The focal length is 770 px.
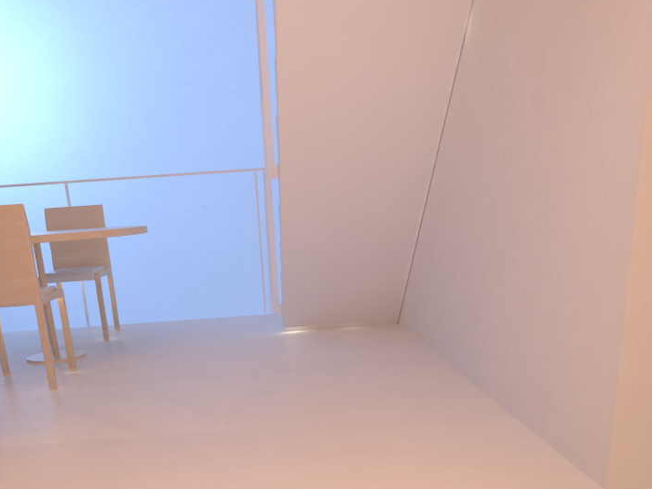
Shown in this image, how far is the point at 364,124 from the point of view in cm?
188

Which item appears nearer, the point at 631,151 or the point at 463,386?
the point at 631,151

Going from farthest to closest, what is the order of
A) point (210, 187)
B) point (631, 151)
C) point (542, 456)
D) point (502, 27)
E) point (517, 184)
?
1. point (210, 187)
2. point (502, 27)
3. point (517, 184)
4. point (542, 456)
5. point (631, 151)

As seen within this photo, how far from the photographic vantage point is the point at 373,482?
41.2 inches

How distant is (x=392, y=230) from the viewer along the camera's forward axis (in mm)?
2169

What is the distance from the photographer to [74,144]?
8.79m

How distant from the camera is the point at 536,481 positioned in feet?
3.37

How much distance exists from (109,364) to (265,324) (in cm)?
70

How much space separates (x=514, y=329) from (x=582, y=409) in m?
0.32

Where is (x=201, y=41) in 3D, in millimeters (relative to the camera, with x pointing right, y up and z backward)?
(-1265, 1901, -8867)

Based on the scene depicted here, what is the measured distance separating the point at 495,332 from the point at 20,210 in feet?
3.44

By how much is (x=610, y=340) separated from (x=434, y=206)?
3.39 feet

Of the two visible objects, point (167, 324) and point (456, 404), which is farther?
point (167, 324)

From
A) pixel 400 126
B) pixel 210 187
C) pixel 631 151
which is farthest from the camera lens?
pixel 210 187

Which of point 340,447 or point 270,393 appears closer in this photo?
point 340,447

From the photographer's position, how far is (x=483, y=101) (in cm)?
160

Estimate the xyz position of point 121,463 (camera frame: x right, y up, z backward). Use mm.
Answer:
(-330, -335, -1194)

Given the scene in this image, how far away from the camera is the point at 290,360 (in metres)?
2.00

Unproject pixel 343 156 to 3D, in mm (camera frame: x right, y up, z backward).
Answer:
(38, 183, -1944)

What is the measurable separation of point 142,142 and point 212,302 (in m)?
1.75

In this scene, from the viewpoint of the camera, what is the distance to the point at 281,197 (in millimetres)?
2026

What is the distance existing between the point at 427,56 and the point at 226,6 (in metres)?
7.45

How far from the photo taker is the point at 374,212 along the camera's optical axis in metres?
2.11
